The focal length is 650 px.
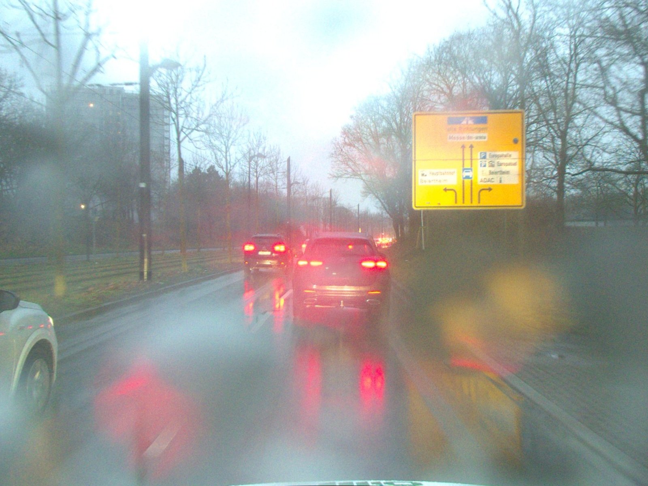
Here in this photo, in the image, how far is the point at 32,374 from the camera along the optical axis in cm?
461

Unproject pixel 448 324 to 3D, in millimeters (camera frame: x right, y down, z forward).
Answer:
(2165, 1347, 11320)

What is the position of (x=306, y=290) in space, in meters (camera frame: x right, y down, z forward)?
(-0.30, 0.80, 11.47)

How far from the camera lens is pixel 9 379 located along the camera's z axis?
465 cm

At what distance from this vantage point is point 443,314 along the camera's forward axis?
37.5 feet

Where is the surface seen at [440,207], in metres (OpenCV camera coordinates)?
(3.72, -1.07, 20.73)

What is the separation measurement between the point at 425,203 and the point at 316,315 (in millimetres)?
10229

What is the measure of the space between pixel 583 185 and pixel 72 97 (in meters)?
14.5

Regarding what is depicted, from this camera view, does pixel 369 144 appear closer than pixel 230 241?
Yes

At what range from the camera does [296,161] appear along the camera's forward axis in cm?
2101

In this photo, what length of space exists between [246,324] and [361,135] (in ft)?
35.9

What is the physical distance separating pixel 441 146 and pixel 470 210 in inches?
124

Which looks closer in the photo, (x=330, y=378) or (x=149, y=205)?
(x=330, y=378)

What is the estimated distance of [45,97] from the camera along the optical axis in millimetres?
13509

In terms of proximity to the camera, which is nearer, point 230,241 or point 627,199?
point 627,199

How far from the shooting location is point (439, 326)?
11354 millimetres

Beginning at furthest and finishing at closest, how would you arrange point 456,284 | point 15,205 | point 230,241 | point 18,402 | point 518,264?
point 15,205
point 230,241
point 518,264
point 456,284
point 18,402

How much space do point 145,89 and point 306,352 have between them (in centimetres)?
1128

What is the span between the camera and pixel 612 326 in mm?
10213

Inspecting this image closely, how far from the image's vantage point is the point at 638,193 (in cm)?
1920

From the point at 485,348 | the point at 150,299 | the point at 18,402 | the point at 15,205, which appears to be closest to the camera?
the point at 18,402

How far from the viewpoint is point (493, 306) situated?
1291 centimetres

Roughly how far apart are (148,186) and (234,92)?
271 inches
